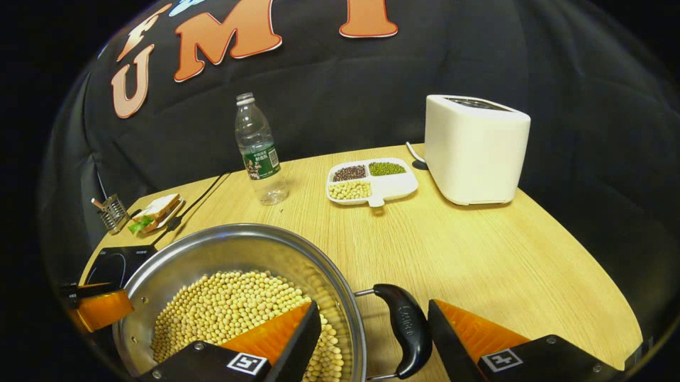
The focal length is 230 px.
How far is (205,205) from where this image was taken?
459 mm

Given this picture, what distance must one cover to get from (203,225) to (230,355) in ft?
1.30

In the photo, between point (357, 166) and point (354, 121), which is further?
point (354, 121)

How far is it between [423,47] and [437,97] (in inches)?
13.52

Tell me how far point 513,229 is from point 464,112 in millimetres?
193

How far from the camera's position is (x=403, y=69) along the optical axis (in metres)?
0.55

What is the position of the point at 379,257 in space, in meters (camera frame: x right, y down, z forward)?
(0.046, 0.089, 0.253)

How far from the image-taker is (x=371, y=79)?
570 millimetres

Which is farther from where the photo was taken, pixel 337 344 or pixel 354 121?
pixel 354 121

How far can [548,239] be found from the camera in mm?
207

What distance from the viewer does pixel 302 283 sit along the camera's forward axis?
0.643ft

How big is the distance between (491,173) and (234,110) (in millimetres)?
662

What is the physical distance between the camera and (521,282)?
6.60 inches

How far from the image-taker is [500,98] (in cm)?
55.6

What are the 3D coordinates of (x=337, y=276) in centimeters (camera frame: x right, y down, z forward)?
(-0.3, 6.4, 14.2)

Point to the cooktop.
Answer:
[110, 263]

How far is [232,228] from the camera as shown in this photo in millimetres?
219

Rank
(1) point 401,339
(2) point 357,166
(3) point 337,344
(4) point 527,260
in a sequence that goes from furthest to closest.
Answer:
(2) point 357,166 > (4) point 527,260 > (3) point 337,344 > (1) point 401,339
